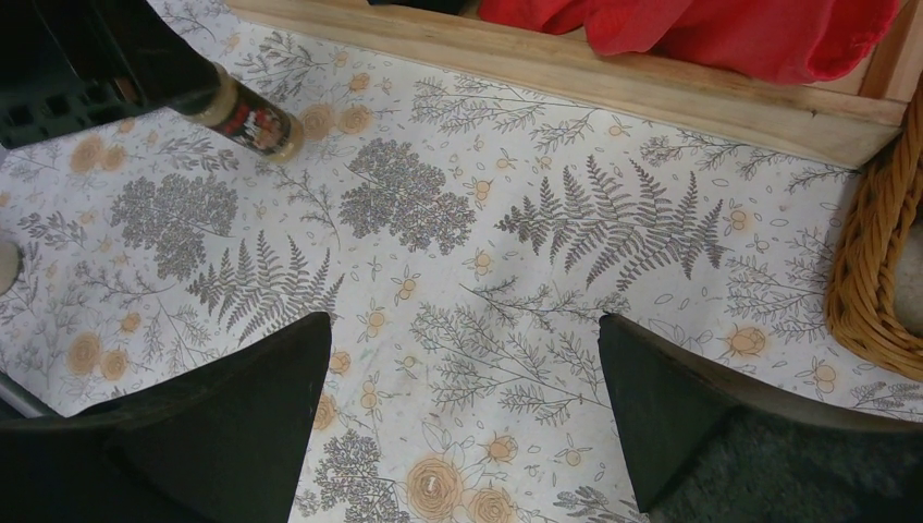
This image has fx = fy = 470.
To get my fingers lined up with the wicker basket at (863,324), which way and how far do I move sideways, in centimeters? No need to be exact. right by 20
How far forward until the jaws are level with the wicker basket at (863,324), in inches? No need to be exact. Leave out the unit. 2
